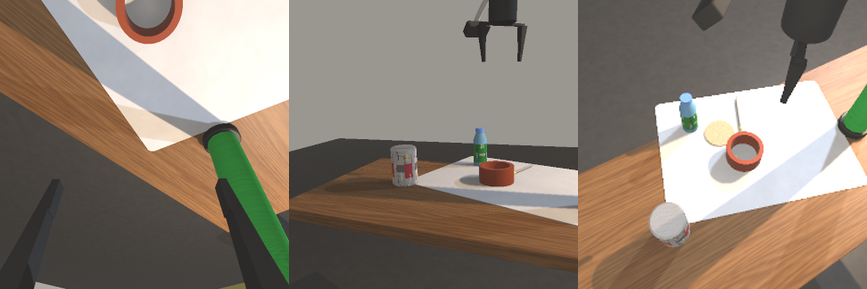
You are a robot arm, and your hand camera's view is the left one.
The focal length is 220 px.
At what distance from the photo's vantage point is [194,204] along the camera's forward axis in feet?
2.490

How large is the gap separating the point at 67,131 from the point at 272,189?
64.8 centimetres

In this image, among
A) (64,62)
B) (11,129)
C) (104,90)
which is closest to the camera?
(64,62)

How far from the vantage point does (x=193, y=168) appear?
2.075ft

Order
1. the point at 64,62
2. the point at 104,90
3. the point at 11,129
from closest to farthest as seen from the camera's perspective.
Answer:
1. the point at 64,62
2. the point at 104,90
3. the point at 11,129

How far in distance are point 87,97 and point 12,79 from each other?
0.153m

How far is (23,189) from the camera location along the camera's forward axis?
2052mm

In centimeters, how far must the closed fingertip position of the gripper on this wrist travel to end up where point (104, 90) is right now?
35.7

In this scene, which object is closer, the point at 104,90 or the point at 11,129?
the point at 104,90

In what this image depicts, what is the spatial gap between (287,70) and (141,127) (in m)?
0.320

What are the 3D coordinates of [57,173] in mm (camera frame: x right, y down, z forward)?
(-772, 257, 1908)

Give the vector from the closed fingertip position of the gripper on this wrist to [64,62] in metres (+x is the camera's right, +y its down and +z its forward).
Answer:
(-0.152, -0.184, 0.277)

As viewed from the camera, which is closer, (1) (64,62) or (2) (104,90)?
(1) (64,62)

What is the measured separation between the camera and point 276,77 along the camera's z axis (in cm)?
44.9

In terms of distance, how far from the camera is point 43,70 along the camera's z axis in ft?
1.401

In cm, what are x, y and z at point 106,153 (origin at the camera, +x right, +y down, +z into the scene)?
(-10.3, 2.3, 58.4)

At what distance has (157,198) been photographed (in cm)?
220.0

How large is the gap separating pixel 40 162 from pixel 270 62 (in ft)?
5.941

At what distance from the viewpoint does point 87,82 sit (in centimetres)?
44.7

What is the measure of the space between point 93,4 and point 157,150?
1.159 feet

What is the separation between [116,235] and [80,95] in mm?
2578

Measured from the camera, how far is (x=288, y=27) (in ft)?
1.269

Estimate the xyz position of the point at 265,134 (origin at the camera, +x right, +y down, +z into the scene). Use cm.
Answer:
(30.1, -2.5, 55.2)

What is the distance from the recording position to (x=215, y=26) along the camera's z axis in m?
0.381
